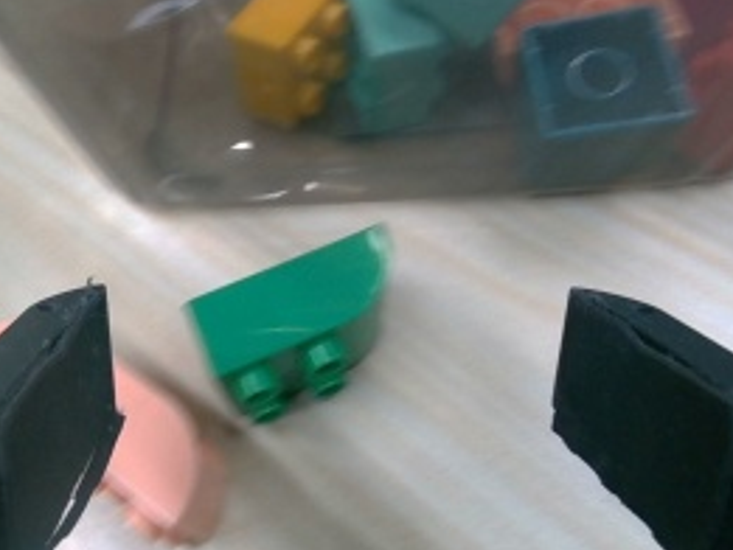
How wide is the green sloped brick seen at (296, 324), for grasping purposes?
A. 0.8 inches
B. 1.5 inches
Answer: B.
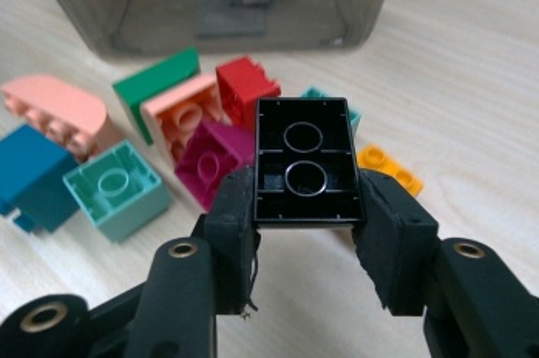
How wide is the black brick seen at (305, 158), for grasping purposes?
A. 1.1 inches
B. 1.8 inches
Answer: A.
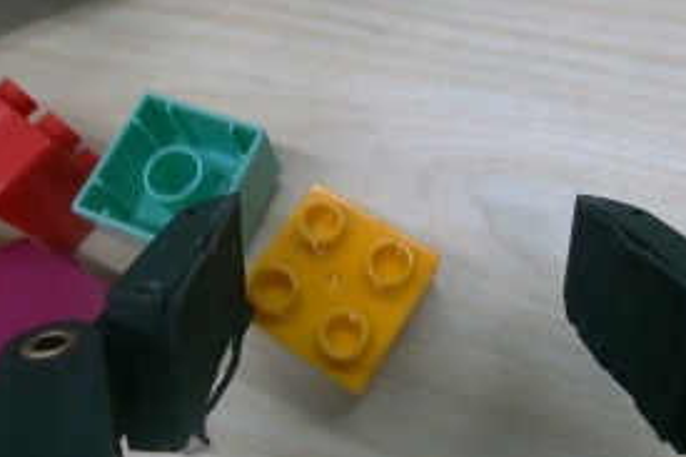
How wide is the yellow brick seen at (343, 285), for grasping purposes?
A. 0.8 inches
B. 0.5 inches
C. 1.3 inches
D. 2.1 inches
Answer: C.
